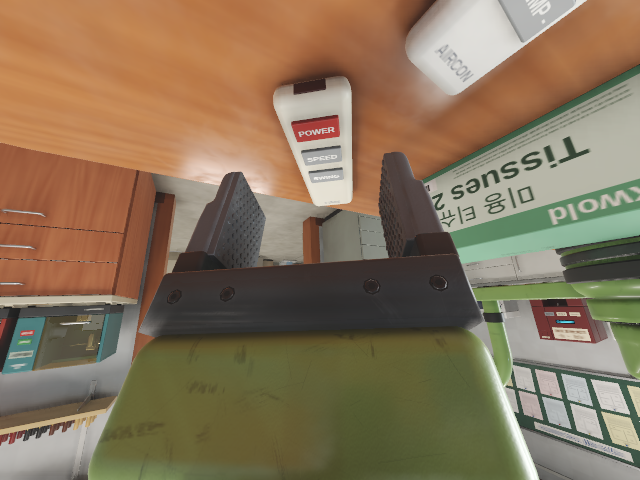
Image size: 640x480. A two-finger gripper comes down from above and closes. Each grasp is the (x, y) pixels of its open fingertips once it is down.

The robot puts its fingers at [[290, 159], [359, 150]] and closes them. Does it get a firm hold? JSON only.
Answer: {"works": true}

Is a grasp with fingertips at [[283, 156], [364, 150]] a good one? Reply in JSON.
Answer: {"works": true}

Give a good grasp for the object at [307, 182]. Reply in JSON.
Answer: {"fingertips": [[288, 162], [362, 153]]}

